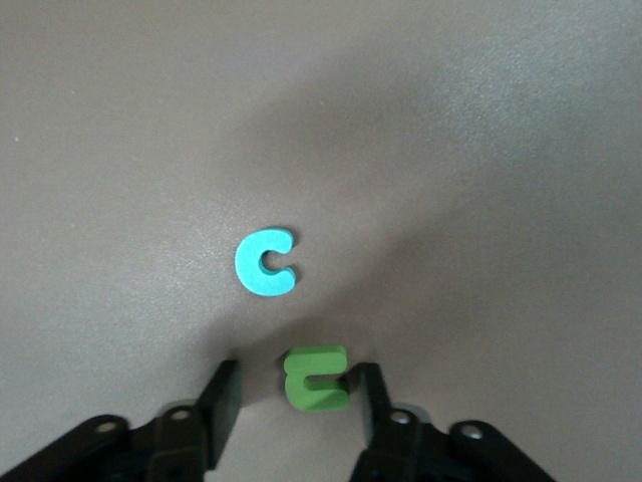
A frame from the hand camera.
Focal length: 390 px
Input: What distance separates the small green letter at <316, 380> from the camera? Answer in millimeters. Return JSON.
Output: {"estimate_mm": 154}
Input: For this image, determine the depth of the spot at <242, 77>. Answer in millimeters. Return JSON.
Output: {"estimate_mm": 142}
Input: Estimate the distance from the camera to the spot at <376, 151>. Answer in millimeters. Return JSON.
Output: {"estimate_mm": 144}
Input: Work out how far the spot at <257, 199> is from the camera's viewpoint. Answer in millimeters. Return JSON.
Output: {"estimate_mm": 147}
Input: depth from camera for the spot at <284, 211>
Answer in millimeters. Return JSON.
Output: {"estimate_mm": 147}
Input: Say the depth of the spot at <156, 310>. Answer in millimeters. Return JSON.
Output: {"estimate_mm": 152}
